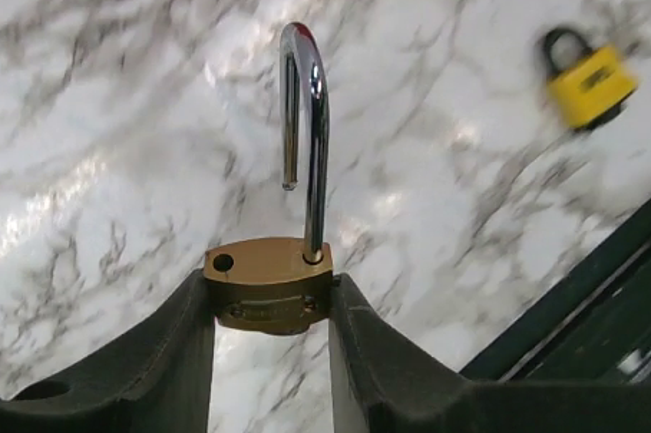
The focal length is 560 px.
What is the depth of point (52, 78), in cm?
30.8
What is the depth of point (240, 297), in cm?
12.9
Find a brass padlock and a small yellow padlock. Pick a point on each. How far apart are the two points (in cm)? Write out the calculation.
Brass padlock: pixel (270, 286), depth ≈ 12.7 cm
Small yellow padlock: pixel (591, 86), depth ≈ 36.0 cm
Gap in the image plane ≈ 21.9 cm
Depth gap = 36.0 - 12.7 = 23.3 cm
Straight-line distance = √(gap in the image plane² + depth gap²) = √(21.9² + 23.3²) = 32.0 cm
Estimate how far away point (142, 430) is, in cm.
7.8
